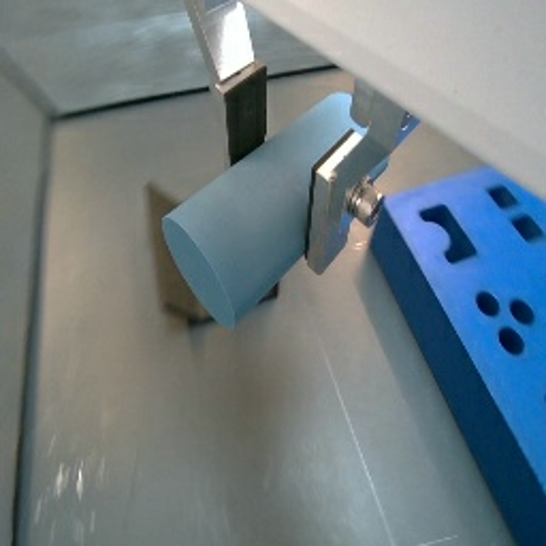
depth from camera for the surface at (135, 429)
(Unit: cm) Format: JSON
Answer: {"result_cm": 26.4}
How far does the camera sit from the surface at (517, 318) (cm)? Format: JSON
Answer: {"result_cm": 27.4}
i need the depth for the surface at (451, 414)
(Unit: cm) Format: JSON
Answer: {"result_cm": 27.5}
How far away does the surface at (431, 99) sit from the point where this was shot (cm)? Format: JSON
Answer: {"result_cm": 6.4}
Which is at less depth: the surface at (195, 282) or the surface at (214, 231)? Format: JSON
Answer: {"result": "surface at (214, 231)"}
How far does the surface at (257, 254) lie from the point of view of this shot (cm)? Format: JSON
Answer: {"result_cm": 12.9}
